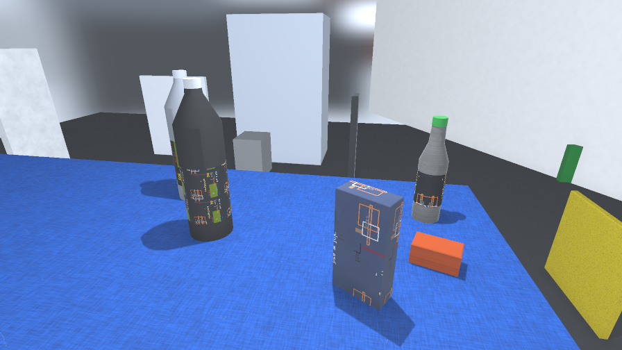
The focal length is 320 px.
distance from camera to the box at (366,242): 0.452 m.
more distant: the block at (436,253) or the bottle at (431,174): The bottle.
depth to the spot at (60,344): 0.422 m.
deeper object, the spot at (258,168) vs the spot at (80,263): The spot at (258,168).
the spot at (167,101) distance from lens: 0.725 m.
farther from camera (the spot at (342,259) vs the spot at (173,153)): The spot at (173,153).
lens-to-spot at (191,123) distance: 0.552 m.
